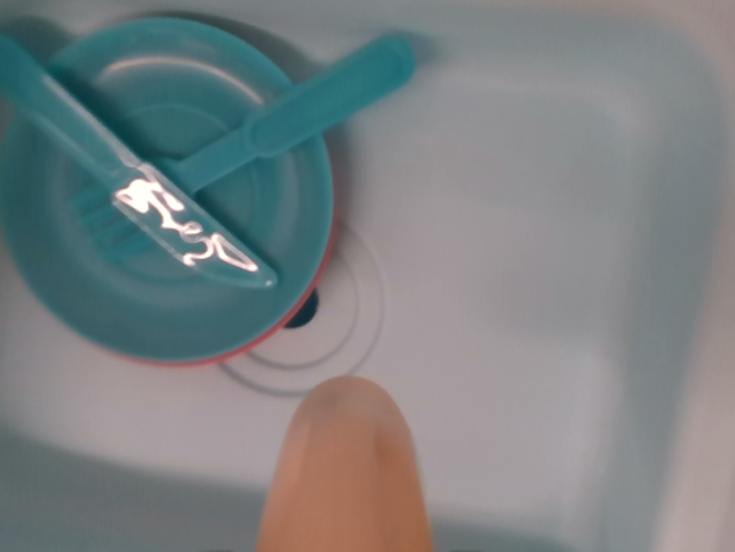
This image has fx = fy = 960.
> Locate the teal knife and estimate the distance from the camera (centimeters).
column 125, row 179, 27.4 cm
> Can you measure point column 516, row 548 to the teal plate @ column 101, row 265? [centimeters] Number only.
15.0
